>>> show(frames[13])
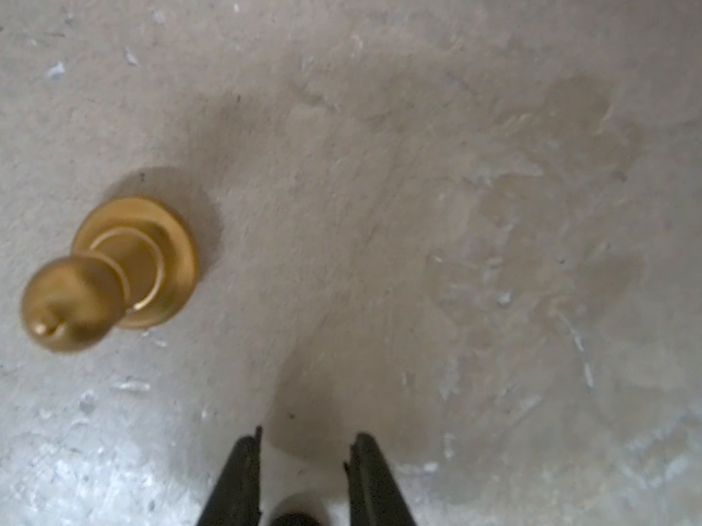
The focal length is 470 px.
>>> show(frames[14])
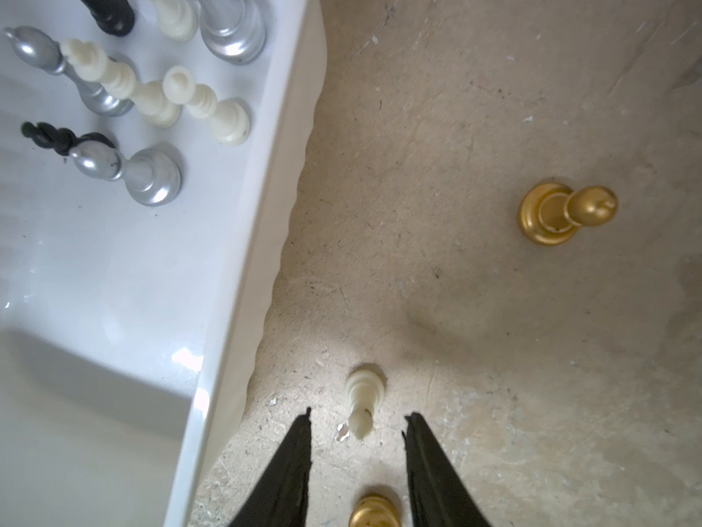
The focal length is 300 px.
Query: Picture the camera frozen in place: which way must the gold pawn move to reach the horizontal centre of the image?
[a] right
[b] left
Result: b
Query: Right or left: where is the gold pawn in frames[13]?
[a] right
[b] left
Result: b
